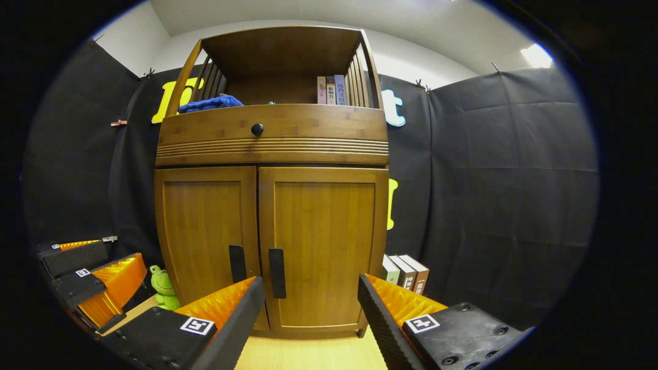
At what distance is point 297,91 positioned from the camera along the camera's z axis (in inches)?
31.63

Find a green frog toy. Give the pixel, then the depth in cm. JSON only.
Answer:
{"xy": [164, 288], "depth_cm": 38.5}

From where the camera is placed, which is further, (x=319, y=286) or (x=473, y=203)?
(x=473, y=203)

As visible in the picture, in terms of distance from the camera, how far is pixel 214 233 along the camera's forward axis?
37.0 cm

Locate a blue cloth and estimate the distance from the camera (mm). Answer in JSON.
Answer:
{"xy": [210, 103], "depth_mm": 420}

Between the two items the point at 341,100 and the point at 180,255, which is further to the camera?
the point at 341,100

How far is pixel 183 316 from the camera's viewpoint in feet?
0.179

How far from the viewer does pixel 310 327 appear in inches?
15.47

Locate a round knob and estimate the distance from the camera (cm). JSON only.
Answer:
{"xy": [257, 129], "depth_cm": 37.1}

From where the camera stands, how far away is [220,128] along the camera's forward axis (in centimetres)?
37.6

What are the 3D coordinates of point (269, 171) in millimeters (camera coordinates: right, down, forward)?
(-121, -31, 385)

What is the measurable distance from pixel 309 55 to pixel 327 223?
73.5 centimetres

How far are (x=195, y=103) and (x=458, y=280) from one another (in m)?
1.398

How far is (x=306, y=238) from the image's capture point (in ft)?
1.289

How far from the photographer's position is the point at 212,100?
420 millimetres

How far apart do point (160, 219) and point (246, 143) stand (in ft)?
1.036

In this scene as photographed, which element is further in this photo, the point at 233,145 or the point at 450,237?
the point at 450,237

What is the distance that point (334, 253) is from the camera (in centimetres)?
39.8

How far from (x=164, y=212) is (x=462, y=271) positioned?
124.9cm

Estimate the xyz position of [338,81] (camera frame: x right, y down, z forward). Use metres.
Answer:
(0.047, -0.459, 0.666)
